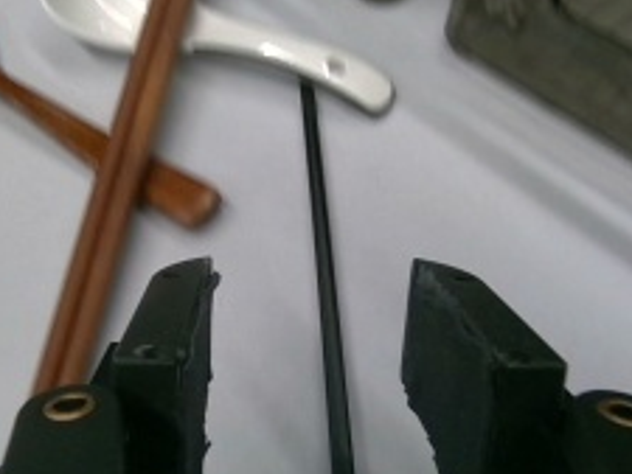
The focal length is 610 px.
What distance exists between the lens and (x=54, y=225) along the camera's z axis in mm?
178

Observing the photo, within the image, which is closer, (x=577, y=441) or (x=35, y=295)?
(x=577, y=441)

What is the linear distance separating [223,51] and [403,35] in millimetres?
66

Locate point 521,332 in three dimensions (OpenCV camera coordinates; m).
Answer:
(0.025, 0.012, 0.078)

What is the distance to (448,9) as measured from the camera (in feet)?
0.767

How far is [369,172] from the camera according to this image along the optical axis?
0.622 ft

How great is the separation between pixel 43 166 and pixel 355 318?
0.112 metres

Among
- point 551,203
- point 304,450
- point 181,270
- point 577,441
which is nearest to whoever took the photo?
point 577,441

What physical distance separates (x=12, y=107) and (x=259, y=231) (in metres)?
0.105

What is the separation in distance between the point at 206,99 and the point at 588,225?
12.5 cm

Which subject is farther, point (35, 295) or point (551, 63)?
point (551, 63)

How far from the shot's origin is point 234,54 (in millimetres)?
220

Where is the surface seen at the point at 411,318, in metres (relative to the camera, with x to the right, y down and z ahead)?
(0.015, 0.013, 0.099)

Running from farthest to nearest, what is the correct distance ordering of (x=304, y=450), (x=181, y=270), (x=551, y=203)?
(x=551, y=203) > (x=304, y=450) > (x=181, y=270)

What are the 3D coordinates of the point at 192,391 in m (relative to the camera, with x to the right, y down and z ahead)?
(-0.015, 0.019, 0.074)

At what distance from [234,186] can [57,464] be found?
136 mm

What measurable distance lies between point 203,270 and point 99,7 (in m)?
0.164

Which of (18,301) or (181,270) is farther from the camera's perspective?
(18,301)

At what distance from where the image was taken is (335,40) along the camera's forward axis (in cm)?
22.5

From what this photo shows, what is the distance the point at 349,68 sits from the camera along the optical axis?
20.2 cm

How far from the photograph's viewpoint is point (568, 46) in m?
0.183

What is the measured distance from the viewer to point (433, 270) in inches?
3.71

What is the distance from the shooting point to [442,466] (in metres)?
0.085
